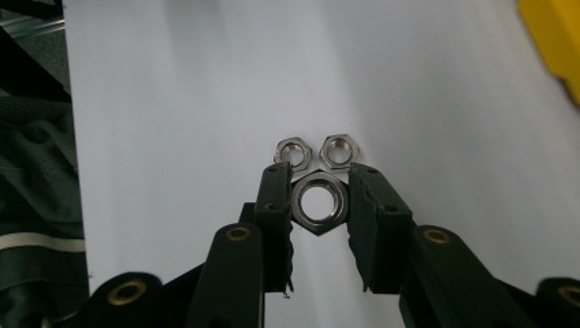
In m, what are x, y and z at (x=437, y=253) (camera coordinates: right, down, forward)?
(0.031, 0.019, 0.063)

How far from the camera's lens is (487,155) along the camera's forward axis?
0.574ft

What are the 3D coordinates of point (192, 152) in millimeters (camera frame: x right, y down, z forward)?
(-63, -7, 193)

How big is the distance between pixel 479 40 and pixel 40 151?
1.246 ft

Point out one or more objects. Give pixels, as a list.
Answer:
- large nut [318,204]

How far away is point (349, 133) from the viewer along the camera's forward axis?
0.613 ft

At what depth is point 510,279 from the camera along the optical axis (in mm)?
156

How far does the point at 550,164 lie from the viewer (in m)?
0.170

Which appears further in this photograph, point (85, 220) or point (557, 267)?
point (85, 220)

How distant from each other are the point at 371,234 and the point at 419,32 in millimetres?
177

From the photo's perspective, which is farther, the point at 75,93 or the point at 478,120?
the point at 75,93

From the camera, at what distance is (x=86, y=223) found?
185 millimetres

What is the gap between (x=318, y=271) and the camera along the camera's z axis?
167 millimetres

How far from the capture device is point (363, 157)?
0.597 ft

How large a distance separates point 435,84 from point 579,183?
96mm

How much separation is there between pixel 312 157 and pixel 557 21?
0.527 feet

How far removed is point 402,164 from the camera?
0.585ft

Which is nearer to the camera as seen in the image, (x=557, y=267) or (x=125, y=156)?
(x=557, y=267)
